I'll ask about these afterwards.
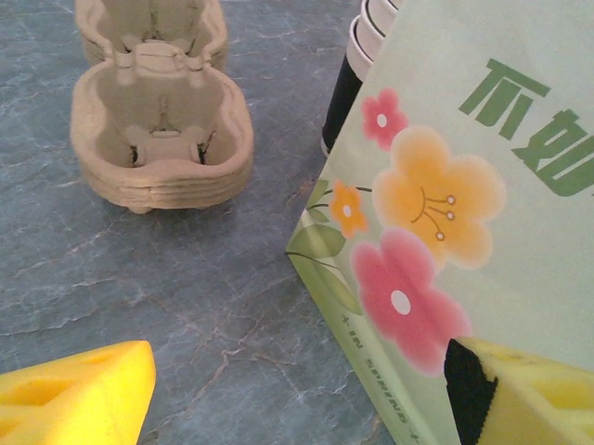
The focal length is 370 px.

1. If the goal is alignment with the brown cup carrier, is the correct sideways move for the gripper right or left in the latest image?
left
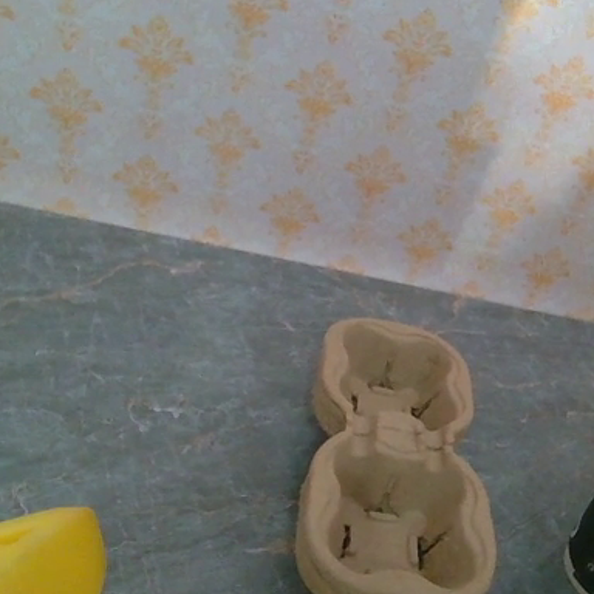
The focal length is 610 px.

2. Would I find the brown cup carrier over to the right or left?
right
